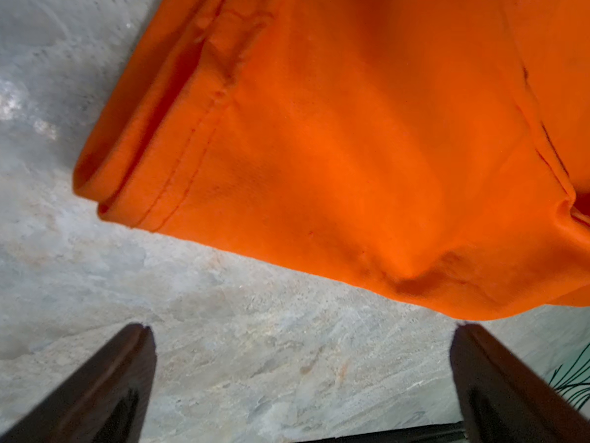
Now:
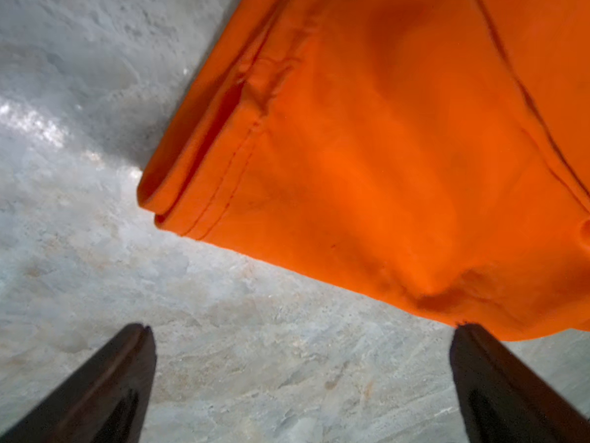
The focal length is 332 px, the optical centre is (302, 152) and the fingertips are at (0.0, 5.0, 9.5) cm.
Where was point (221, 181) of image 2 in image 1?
[178, 163]
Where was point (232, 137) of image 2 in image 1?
[190, 109]
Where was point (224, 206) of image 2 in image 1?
[183, 193]
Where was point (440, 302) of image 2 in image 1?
[419, 285]
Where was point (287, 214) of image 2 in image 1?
[258, 199]
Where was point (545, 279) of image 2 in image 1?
[522, 259]
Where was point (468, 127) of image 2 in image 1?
[460, 102]
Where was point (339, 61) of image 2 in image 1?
[320, 19]
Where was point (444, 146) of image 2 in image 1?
[433, 124]
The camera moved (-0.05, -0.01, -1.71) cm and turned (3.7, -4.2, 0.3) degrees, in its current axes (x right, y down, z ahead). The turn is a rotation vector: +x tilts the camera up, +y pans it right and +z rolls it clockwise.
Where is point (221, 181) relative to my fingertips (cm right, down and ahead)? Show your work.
Same point in image 1: (178, 163)
Lens distortion: small
Without the rotation = (178, 163) rotated by (-3.7, 4.2, -0.3) degrees = (205, 185)
Shift in x = 205 - 221 = -16 px
Pixels from centre = 205 - 302 = -97 px
Depth = (focal length · move right - pixels from centre · move ahead) / shift = (332 · (-0.05) - (-97) · (-1.71)) / (-16) = (-16.6 - 165.87) / (-16) = -182.47 / (-16) = 11.4 cm
Right of the camera = (x - centre x) · depth / focal length = (221 - 302) · 11.4 / 332 = -2.8 cm
Down from the camera = (y - centre y) · depth / focal length = (181 - 152) · 11.4 / 332 = 1.0 cm
Offset = (right, down, depth) - fingertips = (-2.8, 1.0, 11.4) - (0.0, 5.0, 9.5) = (-2.8, -4.0, 1.9) cm
Between the fingers? no
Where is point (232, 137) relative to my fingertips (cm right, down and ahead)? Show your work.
Same point in image 1: (190, 109)
Lens distortion: small
Without the rotation = (190, 109) rotated by (-3.7, 4.2, -0.3) degrees = (217, 132)
Shift in x = 217 - 232 = -15 px
Pixels from centre = 217 - 302 = -85 px
Depth = (focal length · move right - pixels from centre · move ahead) / shift = (332 · (-0.05) - (-85) · (-1.71)) / (-15) = (-16.6 - 145.35) / (-15) = -161.95 / (-15) = 10.8 cm
Right of the camera = (x - centre x) · depth / focal length = (232 - 302) · 10.8 / 332 = -2.3 cm
Down from the camera = (y - centre y) · depth / focal length = (137 - 152) · 10.8 / 332 = -0.5 cm
Offset = (right, down, depth) - fingertips = (-2.3, -0.5, 10.8) - (0.0, 5.0, 9.5) = (-2.3, -5.5, 1.3) cm
Between the fingers? no
